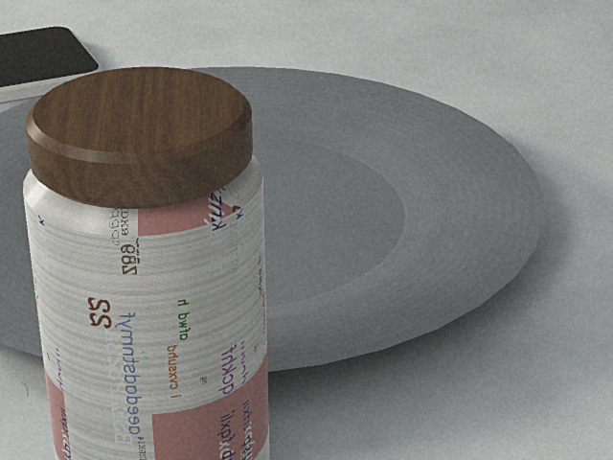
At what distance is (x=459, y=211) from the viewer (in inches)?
20.42

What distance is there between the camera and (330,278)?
488 mm

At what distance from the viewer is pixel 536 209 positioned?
511mm

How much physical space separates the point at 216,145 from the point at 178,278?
34 mm

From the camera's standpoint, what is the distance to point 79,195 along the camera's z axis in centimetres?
32.2

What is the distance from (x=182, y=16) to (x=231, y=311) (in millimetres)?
418

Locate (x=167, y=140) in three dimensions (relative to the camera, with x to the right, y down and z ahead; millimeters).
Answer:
(-33, -21, 321)

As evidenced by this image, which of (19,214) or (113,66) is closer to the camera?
(19,214)

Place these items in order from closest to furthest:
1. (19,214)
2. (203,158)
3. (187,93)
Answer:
(203,158)
(187,93)
(19,214)

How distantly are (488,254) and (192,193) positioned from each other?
18.7cm

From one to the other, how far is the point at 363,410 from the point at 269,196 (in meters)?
0.141

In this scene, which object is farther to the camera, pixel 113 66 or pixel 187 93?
pixel 113 66

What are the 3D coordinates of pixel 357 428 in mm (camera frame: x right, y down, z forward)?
(16, 61, 418)

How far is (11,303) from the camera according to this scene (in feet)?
1.509

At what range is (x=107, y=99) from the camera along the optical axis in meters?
0.343

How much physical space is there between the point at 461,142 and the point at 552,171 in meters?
0.041

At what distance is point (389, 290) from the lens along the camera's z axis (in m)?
0.469

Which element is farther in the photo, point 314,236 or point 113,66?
point 113,66

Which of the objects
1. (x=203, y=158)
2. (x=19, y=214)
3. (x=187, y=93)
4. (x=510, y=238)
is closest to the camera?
(x=203, y=158)

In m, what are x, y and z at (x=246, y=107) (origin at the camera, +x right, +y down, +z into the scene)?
(-0.015, -0.031, 0.339)

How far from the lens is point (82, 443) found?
0.359m

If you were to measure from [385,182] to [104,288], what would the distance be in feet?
0.791

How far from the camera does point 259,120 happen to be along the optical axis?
1.970 ft
